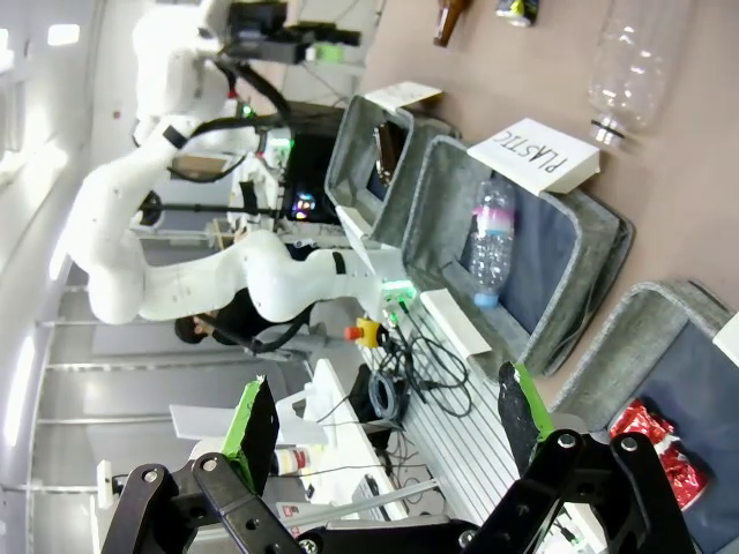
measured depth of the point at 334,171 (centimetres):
88.3
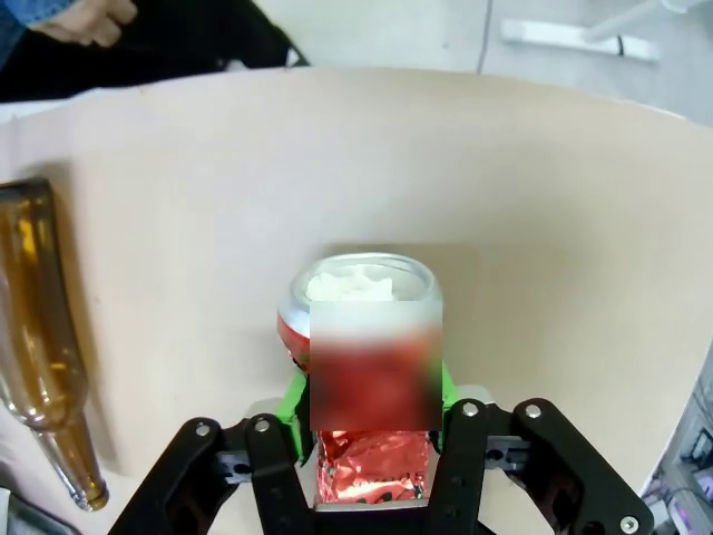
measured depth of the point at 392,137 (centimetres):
13.6
